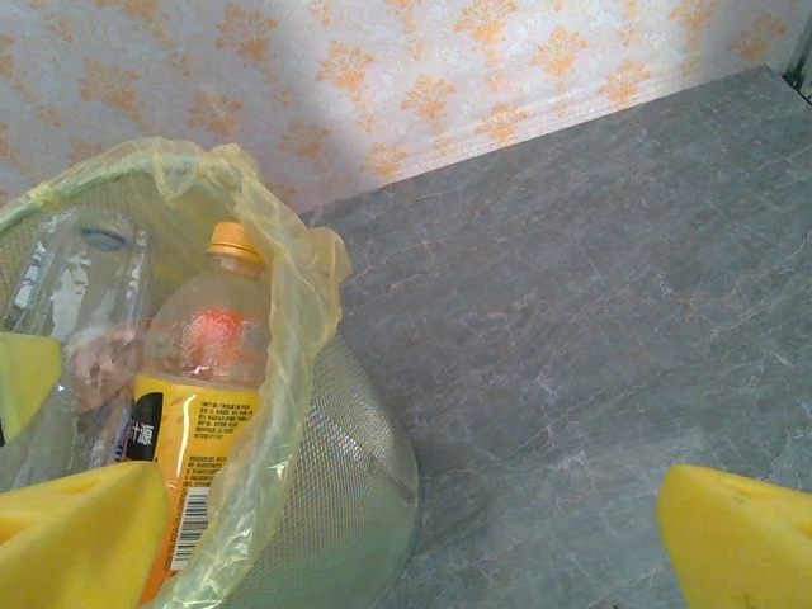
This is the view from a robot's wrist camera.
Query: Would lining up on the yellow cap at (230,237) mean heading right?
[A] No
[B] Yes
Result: [A]
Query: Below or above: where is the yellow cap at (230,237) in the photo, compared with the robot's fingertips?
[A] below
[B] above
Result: [B]
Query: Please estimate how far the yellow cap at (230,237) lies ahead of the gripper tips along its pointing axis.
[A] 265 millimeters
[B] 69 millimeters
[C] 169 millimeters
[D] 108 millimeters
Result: [C]
